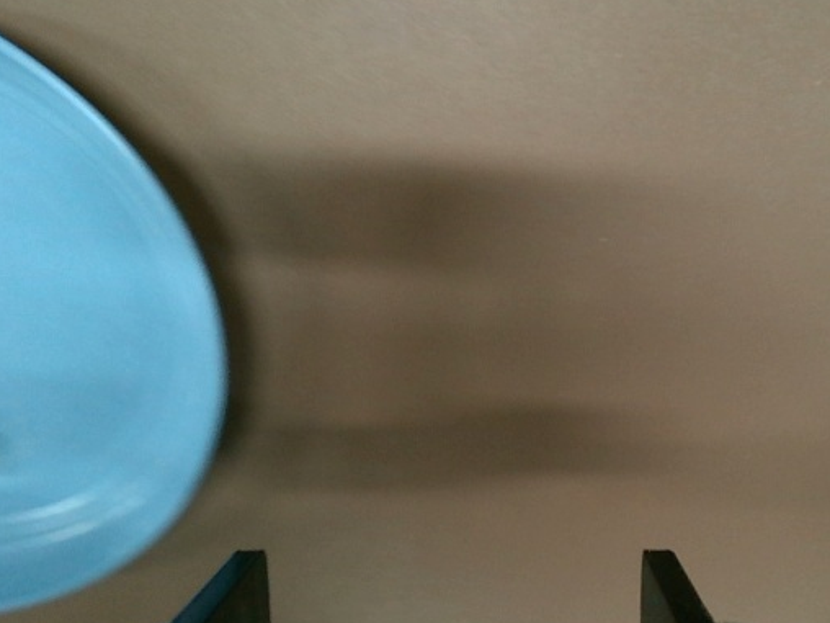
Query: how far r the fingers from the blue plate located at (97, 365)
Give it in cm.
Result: 13.8 cm
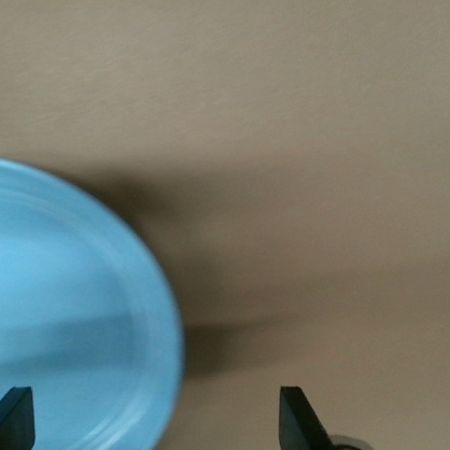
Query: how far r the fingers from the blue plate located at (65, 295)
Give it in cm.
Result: 7.5 cm
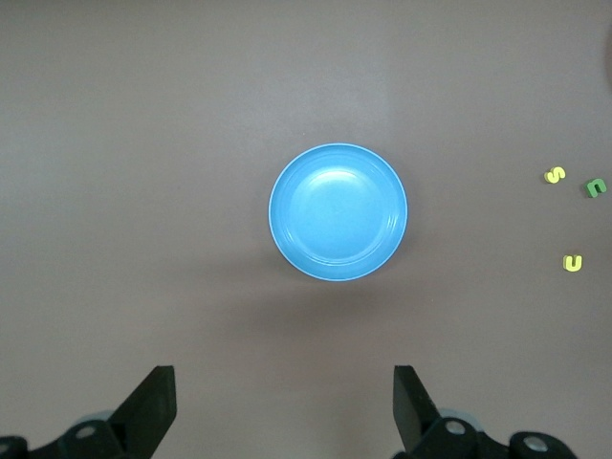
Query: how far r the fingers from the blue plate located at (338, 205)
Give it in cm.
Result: 39.7 cm
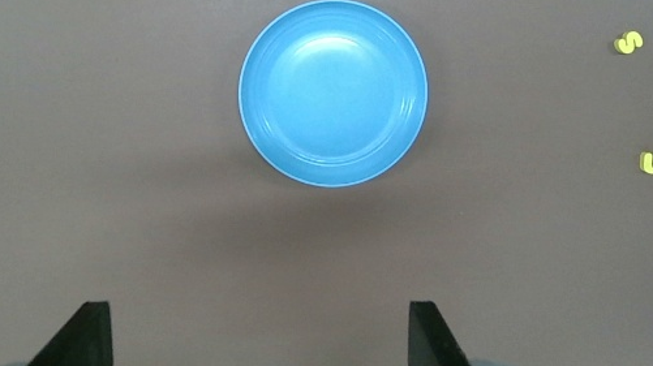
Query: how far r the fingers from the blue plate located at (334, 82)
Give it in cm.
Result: 39.7 cm
